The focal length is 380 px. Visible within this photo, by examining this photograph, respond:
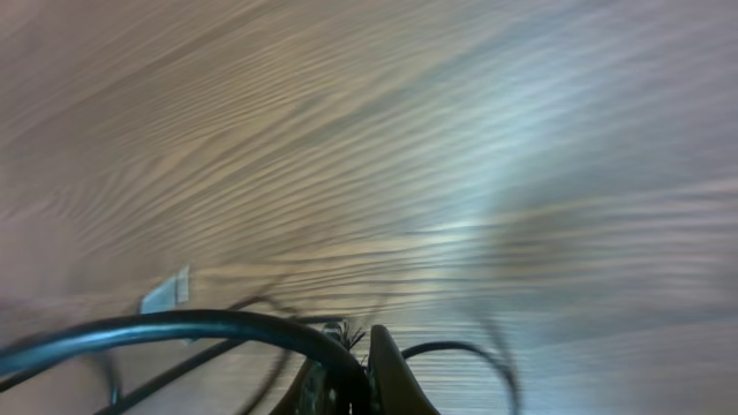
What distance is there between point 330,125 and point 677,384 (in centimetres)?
28.2

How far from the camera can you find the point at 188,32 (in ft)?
1.14

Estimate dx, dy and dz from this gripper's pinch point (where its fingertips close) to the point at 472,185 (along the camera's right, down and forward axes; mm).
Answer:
(73, -49, 163)

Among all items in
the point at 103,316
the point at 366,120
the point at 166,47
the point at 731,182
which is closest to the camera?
the point at 731,182

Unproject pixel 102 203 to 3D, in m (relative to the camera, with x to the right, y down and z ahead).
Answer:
(-0.288, -0.002, 0.405)

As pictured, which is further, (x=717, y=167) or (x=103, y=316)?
(x=103, y=316)

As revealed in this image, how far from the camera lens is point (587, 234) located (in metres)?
0.23

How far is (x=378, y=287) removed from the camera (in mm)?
287

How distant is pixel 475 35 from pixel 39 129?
50.1 cm

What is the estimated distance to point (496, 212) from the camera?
25.2 cm

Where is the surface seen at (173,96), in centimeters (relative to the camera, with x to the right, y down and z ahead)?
(-18.5, -10.5, 35.7)

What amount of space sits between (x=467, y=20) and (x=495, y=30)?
20mm

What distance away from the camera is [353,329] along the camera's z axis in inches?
11.69

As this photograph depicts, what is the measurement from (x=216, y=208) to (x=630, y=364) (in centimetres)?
33.5

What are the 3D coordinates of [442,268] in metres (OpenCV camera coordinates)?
(0.055, 0.045, 0.268)

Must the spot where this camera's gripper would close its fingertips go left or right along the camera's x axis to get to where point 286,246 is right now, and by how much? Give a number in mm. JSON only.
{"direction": "left", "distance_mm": 67}

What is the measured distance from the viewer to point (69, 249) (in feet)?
1.42

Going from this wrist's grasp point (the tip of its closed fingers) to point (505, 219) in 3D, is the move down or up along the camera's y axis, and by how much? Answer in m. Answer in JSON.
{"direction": "up", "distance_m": 0.025}

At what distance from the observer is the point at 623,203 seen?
0.22 m

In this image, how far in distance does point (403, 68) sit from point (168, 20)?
0.24 meters

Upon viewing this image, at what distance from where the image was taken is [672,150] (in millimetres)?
214

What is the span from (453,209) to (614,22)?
148 mm

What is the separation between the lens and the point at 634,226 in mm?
223

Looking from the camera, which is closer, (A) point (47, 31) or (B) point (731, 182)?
(B) point (731, 182)

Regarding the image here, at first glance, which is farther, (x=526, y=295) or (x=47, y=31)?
(x=47, y=31)

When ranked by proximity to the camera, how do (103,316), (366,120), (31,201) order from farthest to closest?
(31,201), (103,316), (366,120)

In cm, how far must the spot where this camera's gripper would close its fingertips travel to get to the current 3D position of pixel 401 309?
19.3
